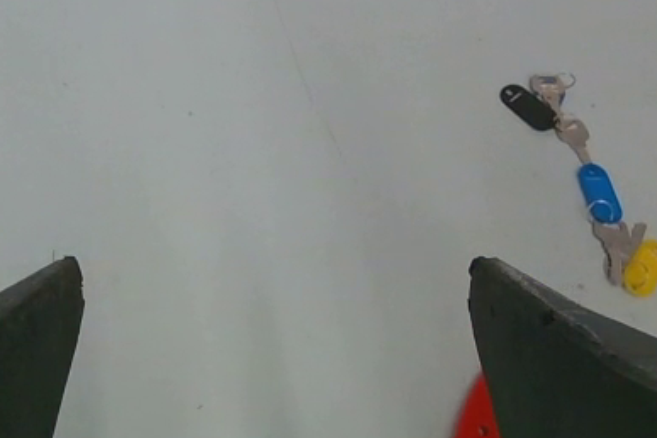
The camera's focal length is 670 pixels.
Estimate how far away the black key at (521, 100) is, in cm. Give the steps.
Physical size ≈ 4.7 cm
Opposite edges: (504, 86), (553, 127)
Size in the image = √((553 - 504)² + (127 - 86)²) = 64 px
Distance from the camera = focal length × physical size / size in the image = 670 × 4.7 / 64 = 49.2 cm
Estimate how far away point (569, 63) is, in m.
0.534
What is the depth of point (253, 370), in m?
0.385
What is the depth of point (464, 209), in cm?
45.5
